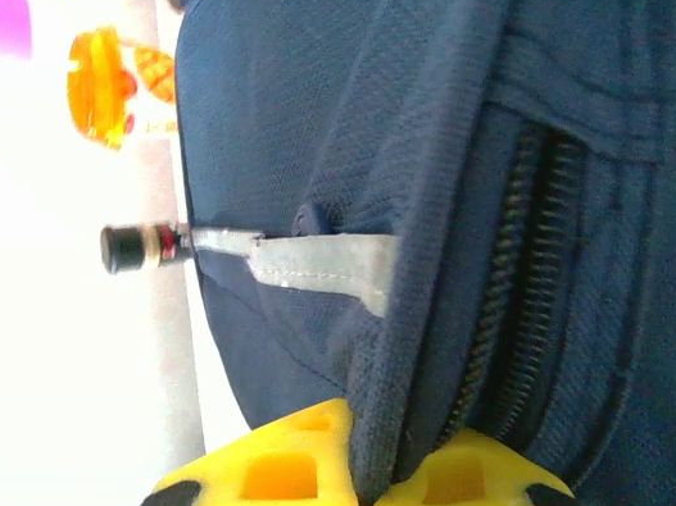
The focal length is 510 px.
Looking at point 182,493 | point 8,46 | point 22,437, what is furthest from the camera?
point 22,437

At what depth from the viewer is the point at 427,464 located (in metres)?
0.070

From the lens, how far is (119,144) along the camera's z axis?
41.5 cm

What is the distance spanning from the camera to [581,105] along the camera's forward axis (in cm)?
6.7

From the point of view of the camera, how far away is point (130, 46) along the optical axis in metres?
0.404

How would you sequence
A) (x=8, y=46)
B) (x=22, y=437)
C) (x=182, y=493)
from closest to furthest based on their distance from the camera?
(x=182, y=493) → (x=8, y=46) → (x=22, y=437)

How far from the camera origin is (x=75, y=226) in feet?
1.934

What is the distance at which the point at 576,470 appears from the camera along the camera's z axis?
0.076m

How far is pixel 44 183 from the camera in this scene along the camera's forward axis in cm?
57.3

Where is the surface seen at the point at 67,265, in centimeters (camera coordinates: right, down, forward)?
(-30.5, 1.4, 58.2)

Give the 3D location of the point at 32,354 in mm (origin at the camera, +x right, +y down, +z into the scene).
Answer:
(-328, 109, 559)

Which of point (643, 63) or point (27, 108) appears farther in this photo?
point (27, 108)

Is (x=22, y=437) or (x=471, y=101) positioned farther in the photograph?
(x=22, y=437)

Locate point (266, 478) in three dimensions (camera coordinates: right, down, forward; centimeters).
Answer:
(-1.0, 3.1, 7.2)

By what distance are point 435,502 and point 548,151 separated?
0.048 metres

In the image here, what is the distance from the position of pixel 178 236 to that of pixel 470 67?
0.418m

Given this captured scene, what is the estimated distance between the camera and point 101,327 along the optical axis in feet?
1.968

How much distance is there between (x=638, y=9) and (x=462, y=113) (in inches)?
1.24

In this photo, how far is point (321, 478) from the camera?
6.6cm

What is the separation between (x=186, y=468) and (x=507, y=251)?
52 mm

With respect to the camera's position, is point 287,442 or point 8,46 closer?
point 287,442

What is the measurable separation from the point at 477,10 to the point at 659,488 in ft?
0.253

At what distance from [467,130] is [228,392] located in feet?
1.625
